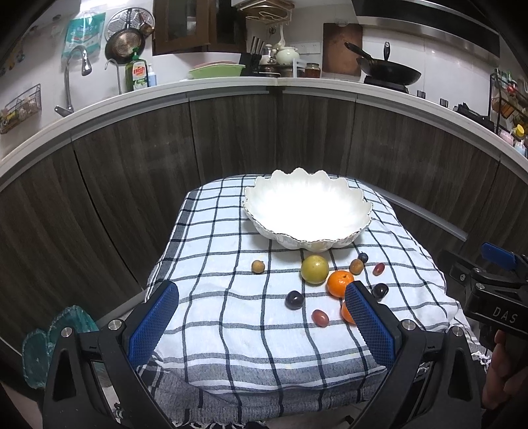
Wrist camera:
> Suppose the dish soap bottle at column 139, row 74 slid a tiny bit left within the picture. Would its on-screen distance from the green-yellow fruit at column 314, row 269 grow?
yes
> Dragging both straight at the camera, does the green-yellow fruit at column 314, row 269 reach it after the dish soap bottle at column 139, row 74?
no
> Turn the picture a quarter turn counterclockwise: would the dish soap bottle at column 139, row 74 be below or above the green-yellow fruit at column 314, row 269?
below
